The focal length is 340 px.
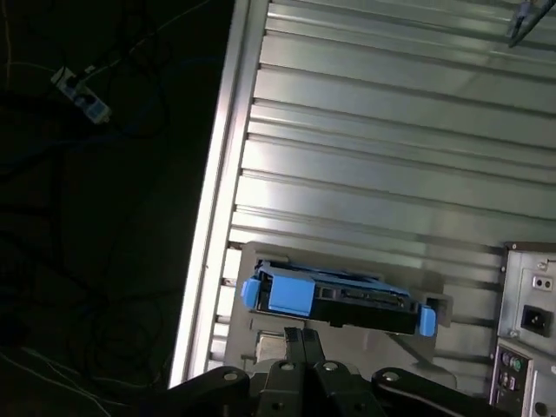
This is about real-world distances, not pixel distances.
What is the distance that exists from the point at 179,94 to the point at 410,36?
982 millimetres

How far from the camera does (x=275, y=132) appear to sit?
1.225 feet

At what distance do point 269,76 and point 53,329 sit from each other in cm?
122.1

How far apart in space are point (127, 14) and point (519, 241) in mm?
1371

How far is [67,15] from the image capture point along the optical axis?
119.1 cm

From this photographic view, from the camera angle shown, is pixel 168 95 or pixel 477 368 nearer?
pixel 477 368

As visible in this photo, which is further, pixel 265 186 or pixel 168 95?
pixel 168 95

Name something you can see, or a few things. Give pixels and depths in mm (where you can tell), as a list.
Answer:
- computer case [529, 322]: 334 mm
- ribbed metal worktop [392, 130]: 377 mm
- grey holder plate [261, 256]

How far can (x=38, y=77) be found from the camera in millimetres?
1175

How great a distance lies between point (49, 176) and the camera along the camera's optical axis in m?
1.162

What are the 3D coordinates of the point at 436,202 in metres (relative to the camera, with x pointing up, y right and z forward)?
(0.011, 0.173, 0.374)

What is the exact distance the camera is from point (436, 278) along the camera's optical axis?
36.4 cm

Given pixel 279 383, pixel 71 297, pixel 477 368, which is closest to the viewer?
pixel 279 383

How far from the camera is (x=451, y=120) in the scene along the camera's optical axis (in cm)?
37.8

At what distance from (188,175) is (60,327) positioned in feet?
2.237

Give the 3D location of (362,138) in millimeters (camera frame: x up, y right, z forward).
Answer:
(82, 93, 376)

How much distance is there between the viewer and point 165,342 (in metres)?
1.170

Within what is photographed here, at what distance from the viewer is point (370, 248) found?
1.214 ft
